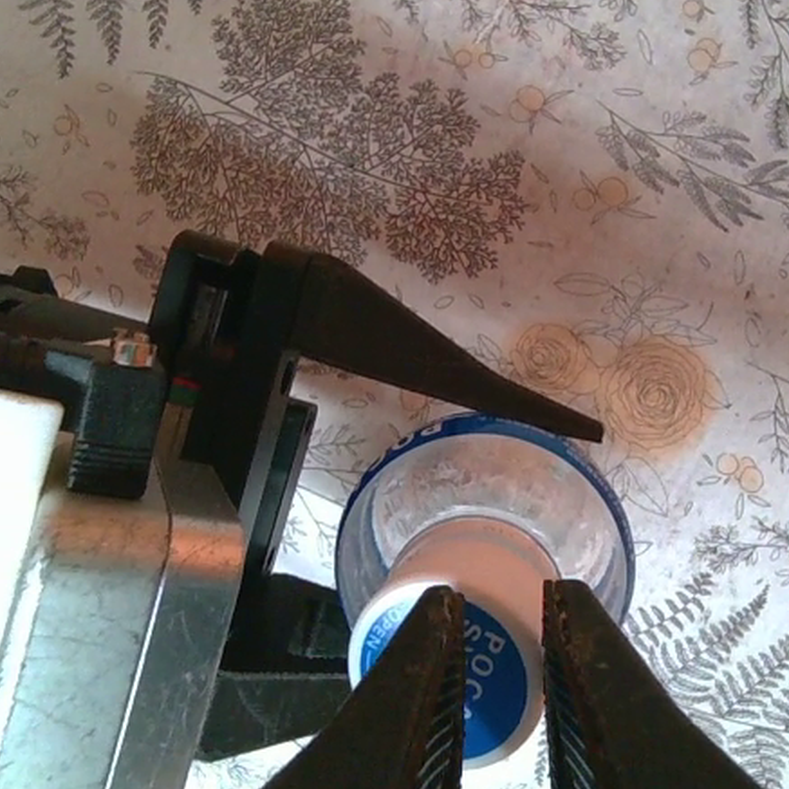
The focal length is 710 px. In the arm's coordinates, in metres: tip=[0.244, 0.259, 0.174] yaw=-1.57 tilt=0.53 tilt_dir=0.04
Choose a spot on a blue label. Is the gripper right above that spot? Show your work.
Blue label: at (497, 674)
Going straight down, the gripper lands at: (508, 616)
Error right in the image ≈ -0.002 m
Error up in the image ≈ -0.009 m
Image right, in the arm's axes = (cos(yaw), sin(yaw)) = (cos(-1.57), sin(-1.57)) = (0.001, -1.000)
Image up, in the arm's axes = (-sin(yaw), cos(yaw)) = (1.000, 0.001)
Move = error right × image right + error up × image up = -0.002 × (0.001, -1.000) + (-0.009) × (1.000, 0.001) = (-0.009, 0.002) m
New position = tip + move = (0.244, 0.259) + (-0.009, 0.002) = (0.235, 0.261) m
Distance to move = √((-0.009)² + 0.002²) = 0.009 m
Lined up (within 0.02 m)? 0.009 < 0.02, so yes
